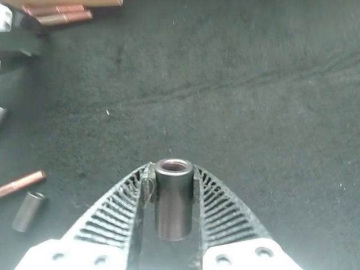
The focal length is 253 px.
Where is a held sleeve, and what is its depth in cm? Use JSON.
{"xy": [173, 203], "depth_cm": 12.4}
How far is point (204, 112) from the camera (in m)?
0.243
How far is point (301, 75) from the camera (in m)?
0.237
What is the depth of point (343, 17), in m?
0.244
